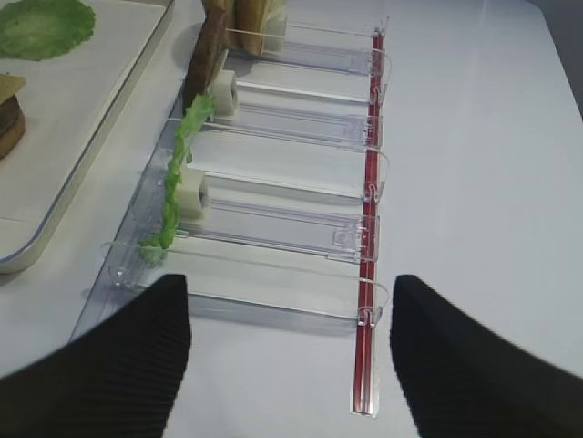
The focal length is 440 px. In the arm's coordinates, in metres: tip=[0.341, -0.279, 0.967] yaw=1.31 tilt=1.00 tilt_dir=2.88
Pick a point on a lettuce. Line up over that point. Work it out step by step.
Lettuce: pixel (178, 174)
Going straight down, the gripper lands at: (287, 417)
Offset right in the image ≈ -0.061 m
Offset up in the image ≈ 0.101 m
Image right, in the arm's axes = (cos(yaw), sin(yaw)) = (cos(1.31), sin(1.31)) = (0.258, 0.966)
Image up, in the arm's axes = (-sin(yaw), cos(yaw)) = (-0.966, 0.258)
Move = offset right × image right + offset up × image up = -0.061 × (0.258, 0.966) + 0.101 × (-0.966, 0.258) = (-0.113, -0.033) m
New position = tip + move = (0.341, -0.279) + (-0.113, -0.033) = (0.228, -0.312) m
Distance to move = √((-0.113)² + (-0.033)²) = 0.118 m
Already lined up (within 0.02 m)? 0.118 ≥ 0.02, so no
